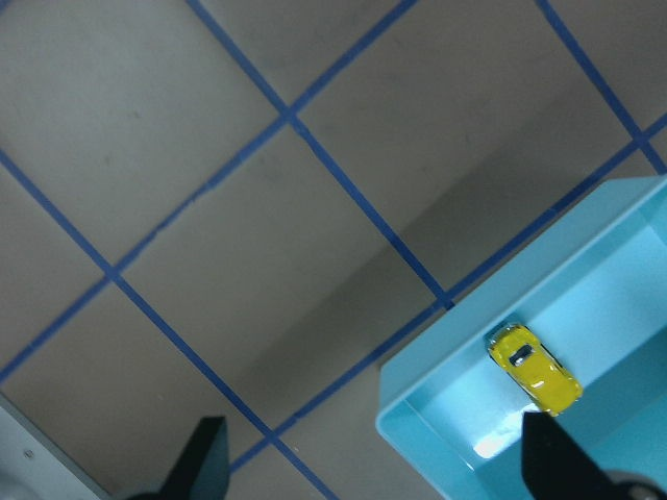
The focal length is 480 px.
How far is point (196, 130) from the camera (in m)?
0.468
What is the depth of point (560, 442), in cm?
12.3
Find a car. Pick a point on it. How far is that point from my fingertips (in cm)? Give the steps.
Where the fingertips would meet: pixel (371, 424), depth ≈ 16.0 cm
Car: pixel (515, 348), depth ≈ 47.2 cm
Forward = object depth - fingertip depth = 47.2 - 16.0 = 31.2 cm
Right of the fingertips ≈ 16.3 cm
Down from the fingertips ≈ 3.8 cm
Total distance = sqrt(forward^2 + right^2 + down^2) = sqrt(31.2^2 + 16.3^2 + 3.8^2) = 35.4 cm
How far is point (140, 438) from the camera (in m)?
0.534
